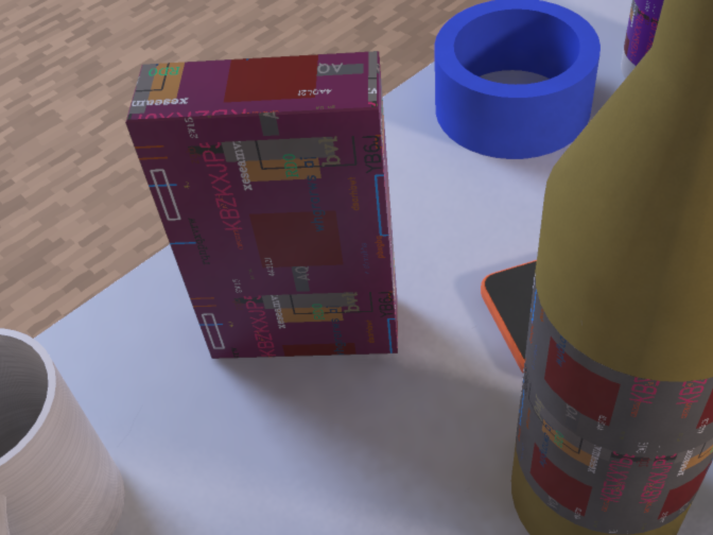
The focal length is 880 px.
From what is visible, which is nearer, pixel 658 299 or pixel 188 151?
pixel 658 299

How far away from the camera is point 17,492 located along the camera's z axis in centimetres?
33.8

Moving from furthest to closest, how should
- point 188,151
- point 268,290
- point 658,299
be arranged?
point 268,290, point 188,151, point 658,299

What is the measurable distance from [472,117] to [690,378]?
0.975ft

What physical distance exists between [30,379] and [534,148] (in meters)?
0.317

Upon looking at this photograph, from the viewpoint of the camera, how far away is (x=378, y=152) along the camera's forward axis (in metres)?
0.349

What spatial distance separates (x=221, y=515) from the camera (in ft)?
1.334

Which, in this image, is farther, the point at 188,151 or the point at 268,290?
the point at 268,290

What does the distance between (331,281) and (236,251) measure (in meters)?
0.048

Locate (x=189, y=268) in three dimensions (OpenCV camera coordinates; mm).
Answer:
(-77, 0, 406)

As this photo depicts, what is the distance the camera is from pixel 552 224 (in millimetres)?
255

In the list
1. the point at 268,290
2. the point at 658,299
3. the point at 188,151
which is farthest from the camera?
the point at 268,290

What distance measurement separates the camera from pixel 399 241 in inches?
19.94

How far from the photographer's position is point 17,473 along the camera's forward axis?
332mm

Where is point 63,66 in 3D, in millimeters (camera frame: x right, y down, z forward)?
(-659, -452, 1969)

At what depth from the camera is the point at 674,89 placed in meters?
0.214

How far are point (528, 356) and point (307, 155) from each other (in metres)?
0.117

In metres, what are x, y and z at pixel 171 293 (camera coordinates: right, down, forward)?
(-0.104, 0.015, 0.495)

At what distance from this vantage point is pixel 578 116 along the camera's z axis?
1.754 ft

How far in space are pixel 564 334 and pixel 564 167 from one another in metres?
0.053

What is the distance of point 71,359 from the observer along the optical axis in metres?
0.471

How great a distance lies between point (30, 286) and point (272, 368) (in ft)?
4.000
